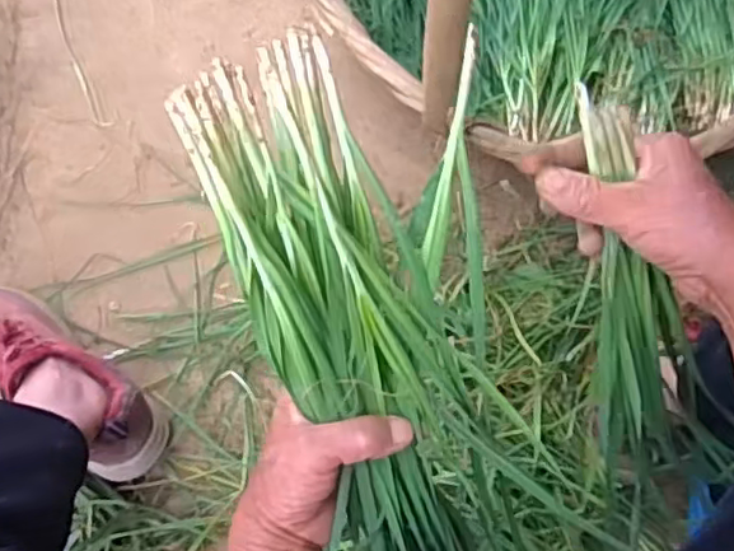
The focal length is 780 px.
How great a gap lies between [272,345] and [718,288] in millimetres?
231

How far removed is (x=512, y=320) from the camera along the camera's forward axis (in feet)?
2.792

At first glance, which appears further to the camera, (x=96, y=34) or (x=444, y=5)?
(x=96, y=34)

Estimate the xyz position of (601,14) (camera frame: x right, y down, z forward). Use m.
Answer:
(0.258, -0.286, 0.868)

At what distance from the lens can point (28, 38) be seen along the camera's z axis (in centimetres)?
100.9

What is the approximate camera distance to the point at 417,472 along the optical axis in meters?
0.459

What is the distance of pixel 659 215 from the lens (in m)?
0.399

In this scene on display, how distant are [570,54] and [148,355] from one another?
0.568 metres

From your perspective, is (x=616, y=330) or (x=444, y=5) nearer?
(x=616, y=330)

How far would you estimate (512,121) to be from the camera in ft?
2.718

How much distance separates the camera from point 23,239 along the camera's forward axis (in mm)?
916

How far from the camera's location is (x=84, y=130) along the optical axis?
949 mm

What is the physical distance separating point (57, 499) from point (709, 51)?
2.551 ft

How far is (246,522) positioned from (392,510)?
0.088m

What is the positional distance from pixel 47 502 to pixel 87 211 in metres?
0.431

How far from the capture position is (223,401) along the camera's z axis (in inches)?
33.26

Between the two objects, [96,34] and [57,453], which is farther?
[96,34]

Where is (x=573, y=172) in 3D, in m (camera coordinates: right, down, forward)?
(0.114, -0.057, 0.433)

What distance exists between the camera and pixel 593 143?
16.53 inches

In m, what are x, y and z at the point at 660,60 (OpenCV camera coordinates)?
(0.323, -0.235, 0.861)

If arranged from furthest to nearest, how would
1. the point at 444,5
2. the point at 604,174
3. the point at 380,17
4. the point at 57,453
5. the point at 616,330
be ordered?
the point at 380,17, the point at 57,453, the point at 444,5, the point at 616,330, the point at 604,174

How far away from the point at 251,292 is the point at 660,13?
2.257 ft

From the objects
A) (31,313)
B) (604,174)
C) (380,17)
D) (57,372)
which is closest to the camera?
(604,174)
